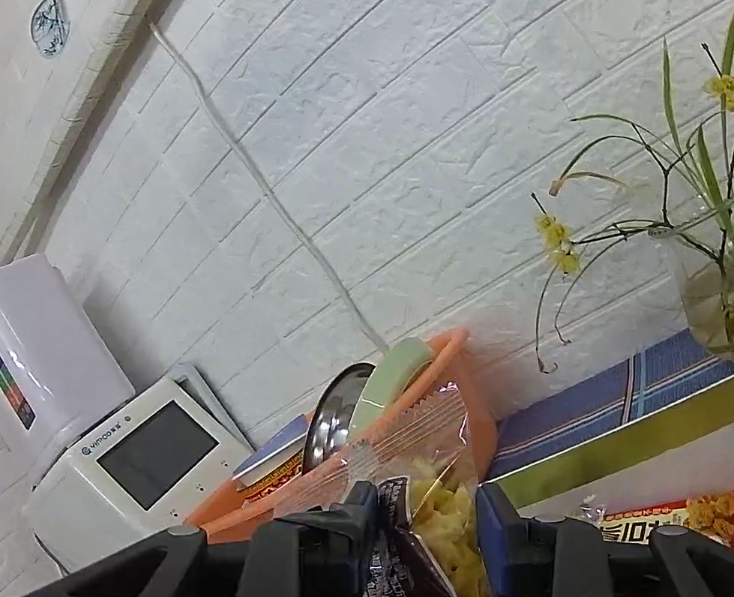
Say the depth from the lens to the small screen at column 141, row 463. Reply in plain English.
It's about 0.669m away.

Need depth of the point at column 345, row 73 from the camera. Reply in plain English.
Looks like 0.543m.

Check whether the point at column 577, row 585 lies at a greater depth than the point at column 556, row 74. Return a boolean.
False

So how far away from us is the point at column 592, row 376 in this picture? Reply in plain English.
About 0.522m.

